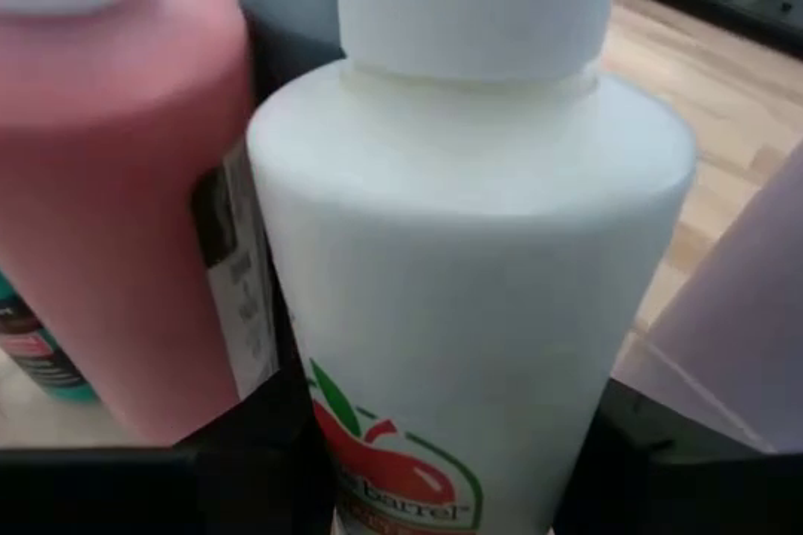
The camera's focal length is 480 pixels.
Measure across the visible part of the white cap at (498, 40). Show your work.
Real span ~ 2.6 cm
Endpoints: (342, 40), (602, 40)
Span in pixels = 602 - 342 = 260 px
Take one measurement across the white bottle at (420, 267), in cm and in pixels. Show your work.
Real span ~ 4.1 cm
Endpoints: (278, 267), (653, 267)
Span in pixels = 653 - 278 = 375 px
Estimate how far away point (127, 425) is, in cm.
12.6
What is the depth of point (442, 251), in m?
0.044
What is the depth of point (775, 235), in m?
0.118
